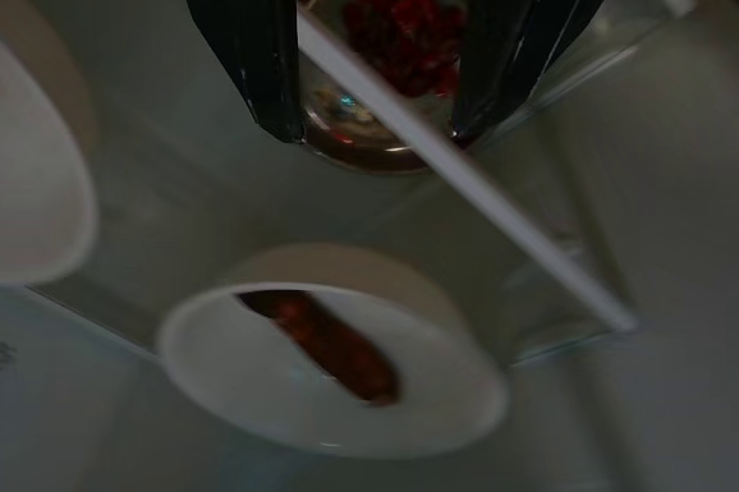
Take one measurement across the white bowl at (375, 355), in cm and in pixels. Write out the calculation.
True size ≈ 14.1 cm
Edges: (163, 323), (499, 375)
Size in the image = sqrt((499 - 163)^2 + (375 - 323)^2) = 340 px
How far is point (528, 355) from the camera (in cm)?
27.6
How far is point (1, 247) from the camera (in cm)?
19.7
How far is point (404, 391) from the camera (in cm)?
26.6
